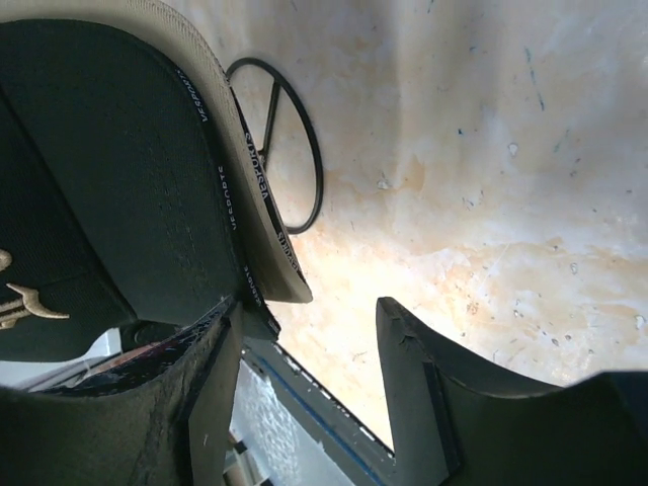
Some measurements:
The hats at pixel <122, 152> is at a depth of 0.137 meters.
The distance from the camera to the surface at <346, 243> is 0.292 meters.
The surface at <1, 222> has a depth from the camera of 0.148 meters.
